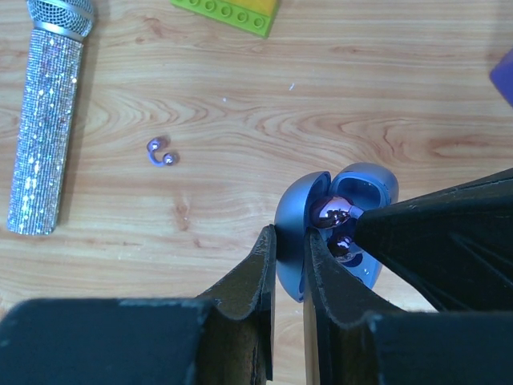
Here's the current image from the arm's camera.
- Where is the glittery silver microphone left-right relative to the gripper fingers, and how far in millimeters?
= left by 200
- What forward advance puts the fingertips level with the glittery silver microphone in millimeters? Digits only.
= 224
